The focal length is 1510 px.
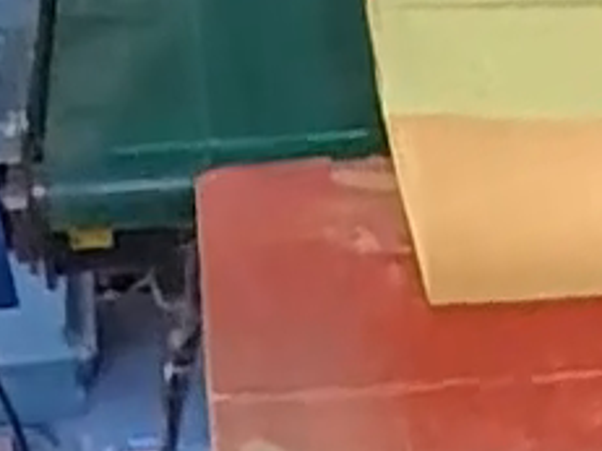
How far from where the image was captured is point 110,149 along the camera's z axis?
920 millimetres

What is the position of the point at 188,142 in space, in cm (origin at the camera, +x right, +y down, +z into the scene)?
(-6.7, -5.0, 92.5)

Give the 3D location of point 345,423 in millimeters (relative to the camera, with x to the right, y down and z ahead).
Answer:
(21, 96, 728)

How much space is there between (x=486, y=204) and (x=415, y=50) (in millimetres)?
150

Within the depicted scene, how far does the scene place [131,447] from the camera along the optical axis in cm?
140.5

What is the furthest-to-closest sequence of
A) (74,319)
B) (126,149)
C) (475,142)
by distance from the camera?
(74,319), (126,149), (475,142)

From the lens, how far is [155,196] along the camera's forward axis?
3.049 ft

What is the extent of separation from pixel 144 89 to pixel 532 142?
1.512ft

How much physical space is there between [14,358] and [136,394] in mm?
113

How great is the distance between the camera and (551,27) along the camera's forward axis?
0.825 m

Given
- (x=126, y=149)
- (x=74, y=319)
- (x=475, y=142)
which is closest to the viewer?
(x=475, y=142)

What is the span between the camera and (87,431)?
4.610ft

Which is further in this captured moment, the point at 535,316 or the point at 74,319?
the point at 74,319

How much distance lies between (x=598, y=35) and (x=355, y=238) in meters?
0.176

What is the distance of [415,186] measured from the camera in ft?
2.359

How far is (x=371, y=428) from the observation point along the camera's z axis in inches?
28.44

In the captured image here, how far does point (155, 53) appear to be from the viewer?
108.2 cm

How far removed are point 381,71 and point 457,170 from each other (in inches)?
6.80

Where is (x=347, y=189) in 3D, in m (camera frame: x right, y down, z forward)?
(0.028, -0.022, 0.901)

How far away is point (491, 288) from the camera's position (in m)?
0.783

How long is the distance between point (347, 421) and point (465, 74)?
0.228 m

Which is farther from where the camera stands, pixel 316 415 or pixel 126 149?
pixel 126 149

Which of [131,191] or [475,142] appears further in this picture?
[131,191]
